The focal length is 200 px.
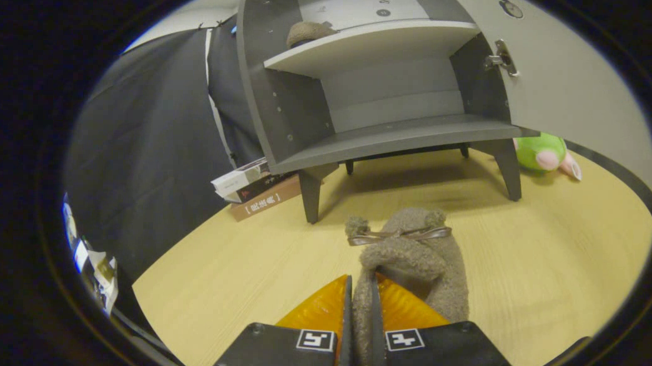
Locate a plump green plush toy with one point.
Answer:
(543, 153)

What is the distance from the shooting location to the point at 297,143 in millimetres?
348

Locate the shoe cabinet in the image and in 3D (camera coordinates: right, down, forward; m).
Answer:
(378, 95), at (0.119, -0.251, 0.443)

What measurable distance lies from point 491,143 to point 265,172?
1.619ft

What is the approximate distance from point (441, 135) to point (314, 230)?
0.253 metres

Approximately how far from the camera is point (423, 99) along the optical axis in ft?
1.340

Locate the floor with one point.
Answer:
(546, 250)

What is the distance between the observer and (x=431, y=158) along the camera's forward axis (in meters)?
0.473

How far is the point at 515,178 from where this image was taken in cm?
18.8

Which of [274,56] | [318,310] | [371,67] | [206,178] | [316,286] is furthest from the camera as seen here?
[206,178]

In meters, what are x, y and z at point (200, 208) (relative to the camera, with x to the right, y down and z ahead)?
(-0.623, 0.126, 0.837)

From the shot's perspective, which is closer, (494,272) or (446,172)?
(494,272)

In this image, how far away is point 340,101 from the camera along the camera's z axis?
479 millimetres

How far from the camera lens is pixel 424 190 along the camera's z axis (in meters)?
0.329

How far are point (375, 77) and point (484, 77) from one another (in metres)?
0.275

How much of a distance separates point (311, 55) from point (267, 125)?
0.519 ft

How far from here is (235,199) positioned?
0.485 m

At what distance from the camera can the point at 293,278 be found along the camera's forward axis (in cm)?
22.9

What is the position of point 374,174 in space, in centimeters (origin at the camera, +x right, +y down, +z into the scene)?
(11.6, -2.3, 47.7)

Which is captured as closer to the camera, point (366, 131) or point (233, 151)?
point (366, 131)
